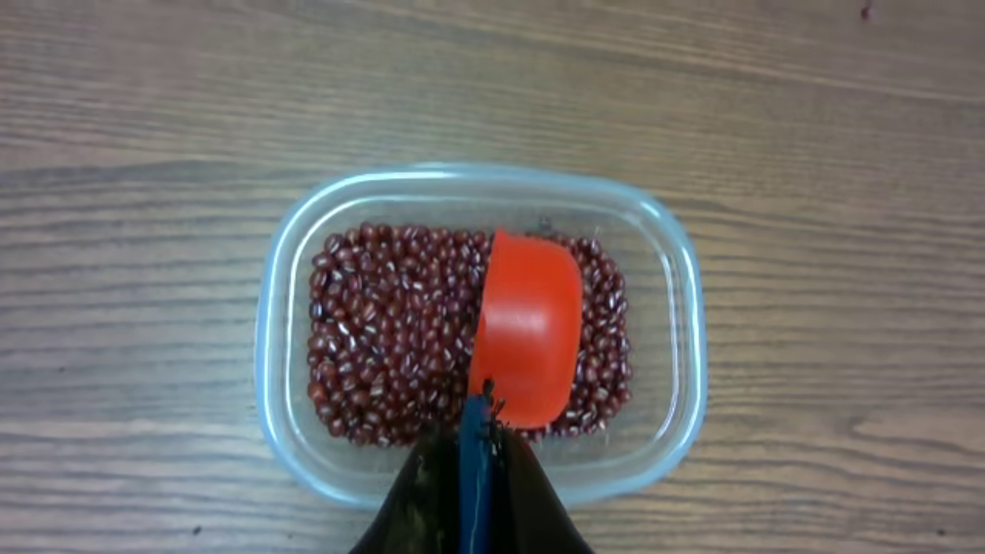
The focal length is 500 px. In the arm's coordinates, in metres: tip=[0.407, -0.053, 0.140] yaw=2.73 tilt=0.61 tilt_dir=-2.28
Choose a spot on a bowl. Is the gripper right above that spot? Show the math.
Bowl: pixel (453, 194)
Going straight down, the gripper lands at: (434, 403)
Error right in the picture ~ 0.002 m
Error up in the picture ~ 0.077 m
Picture right, in the arm's axes = (cos(yaw), sin(yaw)) = (cos(2.73), sin(2.73)) = (-0.916, 0.400)
Picture up, in the arm's axes = (-sin(yaw), cos(yaw)) = (-0.400, -0.916)
Move = error right * picture right + error up * picture up = 0.002 * (-0.916, 0.400) + 0.077 * (-0.400, -0.916) = (-0.033, -0.070) m
New position = tip + move = (0.407, -0.053) + (-0.033, -0.070) = (0.374, -0.123) m
Distance to move = sqrt((-0.033)**2 + (-0.070)**2) = 0.077 m
Lined up (within 0.02 m)? 0.077 >= 0.02, so no
